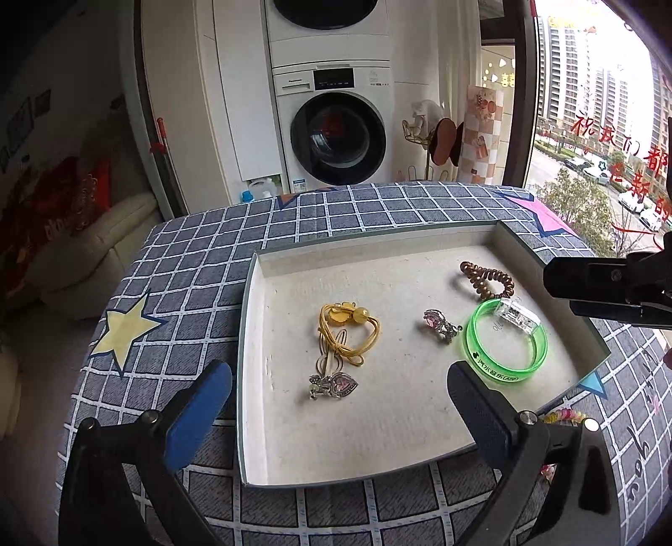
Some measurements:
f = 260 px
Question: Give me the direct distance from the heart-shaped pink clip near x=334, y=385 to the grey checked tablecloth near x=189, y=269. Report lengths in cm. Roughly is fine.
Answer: about 25 cm

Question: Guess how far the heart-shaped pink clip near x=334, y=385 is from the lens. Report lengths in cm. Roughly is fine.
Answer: about 17 cm

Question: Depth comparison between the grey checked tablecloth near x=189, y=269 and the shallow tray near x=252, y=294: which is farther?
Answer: the grey checked tablecloth

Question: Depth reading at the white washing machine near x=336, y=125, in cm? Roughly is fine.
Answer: about 107 cm

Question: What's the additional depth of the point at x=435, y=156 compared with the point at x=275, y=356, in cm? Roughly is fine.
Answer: about 87 cm

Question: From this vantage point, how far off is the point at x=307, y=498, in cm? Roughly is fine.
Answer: about 12 cm

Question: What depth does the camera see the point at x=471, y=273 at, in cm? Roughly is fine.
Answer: about 22 cm

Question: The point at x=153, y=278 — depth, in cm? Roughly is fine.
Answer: about 29 cm

